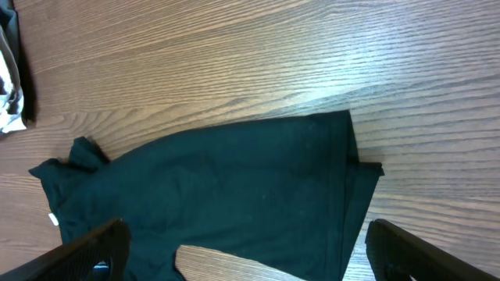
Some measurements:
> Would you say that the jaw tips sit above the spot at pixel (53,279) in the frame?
Yes.
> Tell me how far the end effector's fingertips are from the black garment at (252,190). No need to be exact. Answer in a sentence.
The black garment lies roughly 0.24 m from the fingertips.
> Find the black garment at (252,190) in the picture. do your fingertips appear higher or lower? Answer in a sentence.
The fingertips are lower in the picture.
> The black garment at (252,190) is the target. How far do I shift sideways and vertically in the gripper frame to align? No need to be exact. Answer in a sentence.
Aligning the claw with the black garment at (252,190) in the gripper's frame takes 0.01 m right and 0.13 m down.
